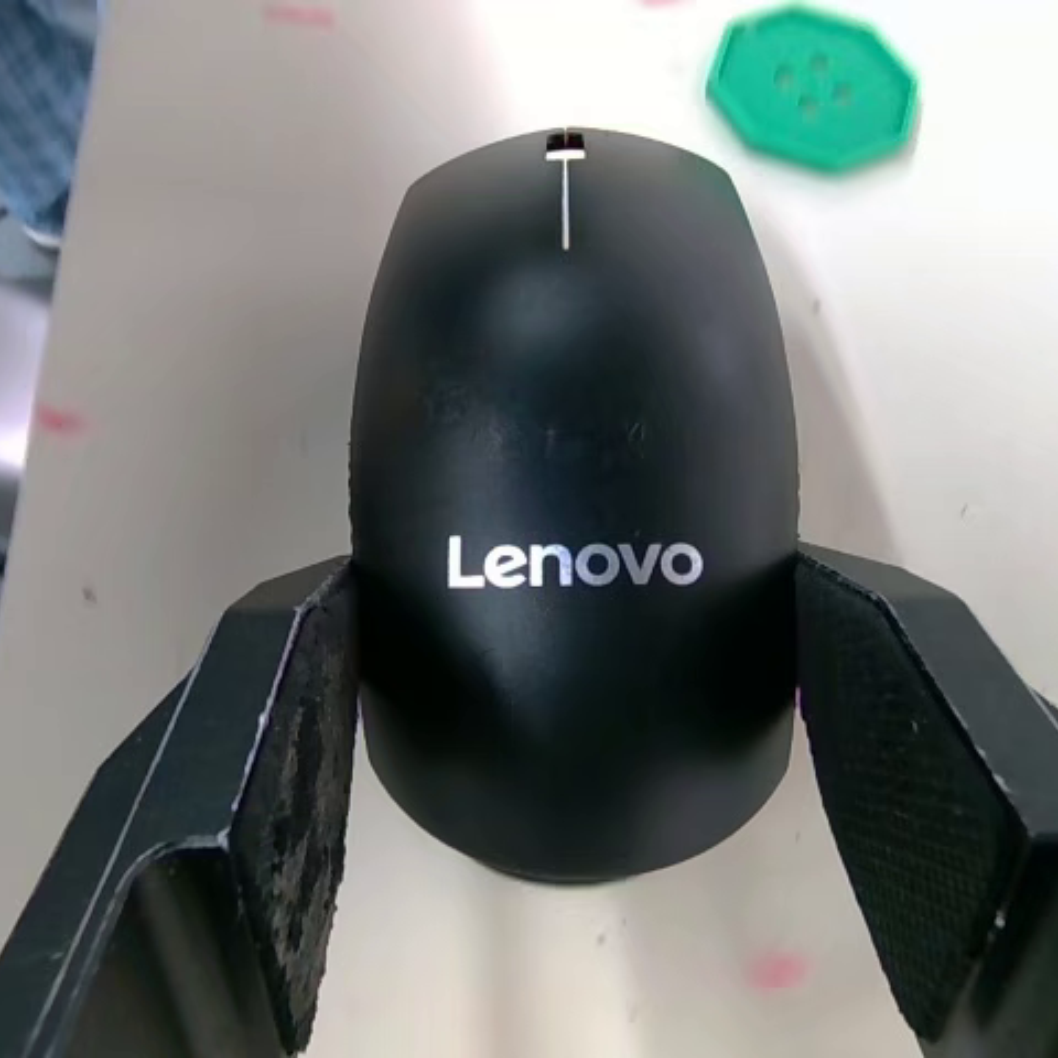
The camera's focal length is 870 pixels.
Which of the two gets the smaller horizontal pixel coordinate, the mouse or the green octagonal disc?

The mouse

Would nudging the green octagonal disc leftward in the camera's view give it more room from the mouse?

No

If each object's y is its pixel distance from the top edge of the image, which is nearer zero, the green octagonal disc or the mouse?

The green octagonal disc

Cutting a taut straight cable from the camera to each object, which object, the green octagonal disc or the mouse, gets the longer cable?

The green octagonal disc

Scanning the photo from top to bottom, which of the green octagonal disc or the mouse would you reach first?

The green octagonal disc

